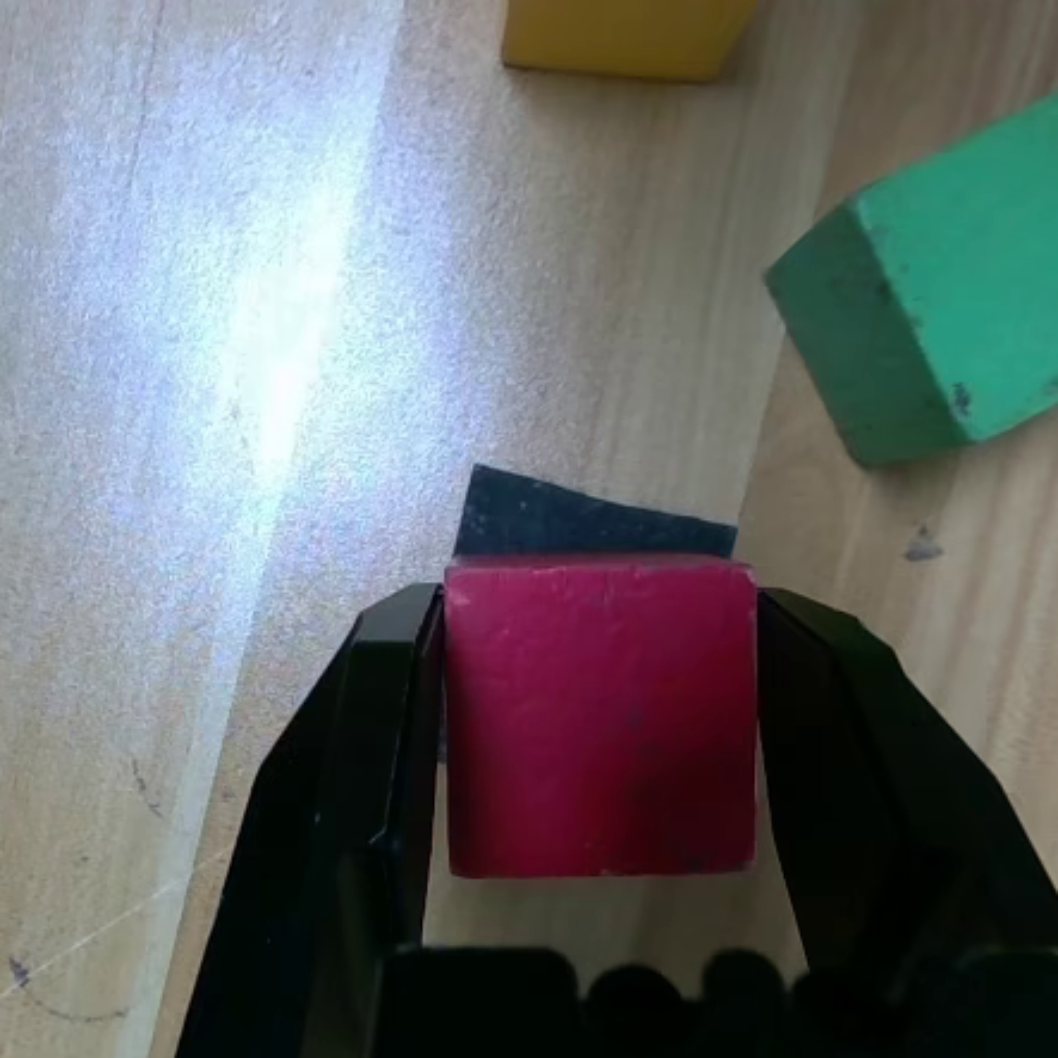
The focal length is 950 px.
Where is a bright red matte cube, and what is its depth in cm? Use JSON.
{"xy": [600, 715], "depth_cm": 12.5}
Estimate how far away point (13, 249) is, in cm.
16.9
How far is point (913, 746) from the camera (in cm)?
9.3
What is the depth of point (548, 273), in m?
0.173
